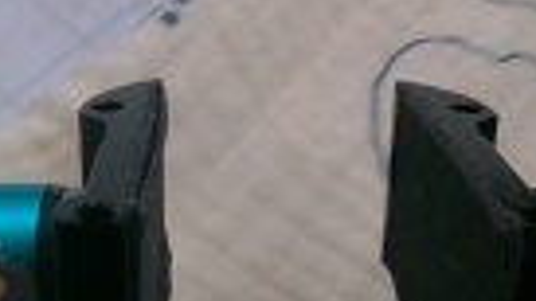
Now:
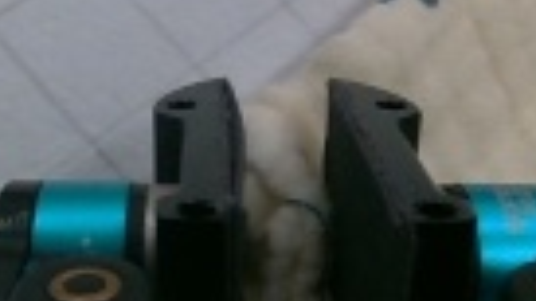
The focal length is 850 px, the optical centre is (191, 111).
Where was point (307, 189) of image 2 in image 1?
hidden
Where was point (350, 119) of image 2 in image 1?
on the gripper
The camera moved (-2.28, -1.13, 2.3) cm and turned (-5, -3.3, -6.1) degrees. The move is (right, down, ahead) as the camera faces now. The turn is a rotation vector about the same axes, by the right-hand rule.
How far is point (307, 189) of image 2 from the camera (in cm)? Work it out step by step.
Match in image 1: hidden, so can't triangulate
Estimated depth ~ 9.6 cm
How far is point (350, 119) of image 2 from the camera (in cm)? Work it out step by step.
Match in image 1: it moves with the camera, so can't triangulate
Estimated depth ~ 9.0 cm
